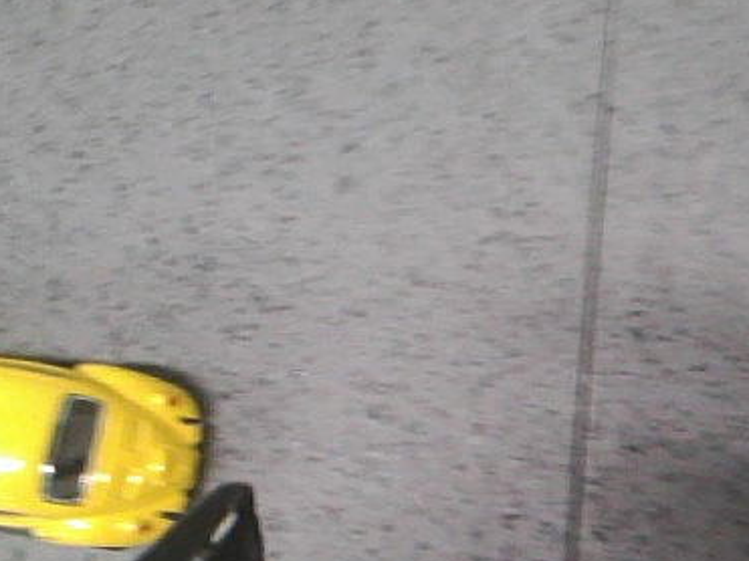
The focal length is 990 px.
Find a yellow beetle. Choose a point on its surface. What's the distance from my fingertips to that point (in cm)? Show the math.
Where the fingertips would meet: pixel (530, 548), depth ≈ 11.7 cm
Yellow beetle: pixel (73, 455), depth ≈ 25.0 cm
Forward = object depth − fingertip depth = 25.0 − 11.7 = 13.3 cm
Right of the fingertips ≈ -11.1 cm
Down from the fingertips ≈ 1.3 cm
Total distance = √(forward² + right² + down²) = √(13.3² + (-11.1)² + 1.3²) = 17.4 cm
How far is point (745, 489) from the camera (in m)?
0.261
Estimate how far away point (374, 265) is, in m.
0.288
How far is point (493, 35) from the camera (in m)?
0.308
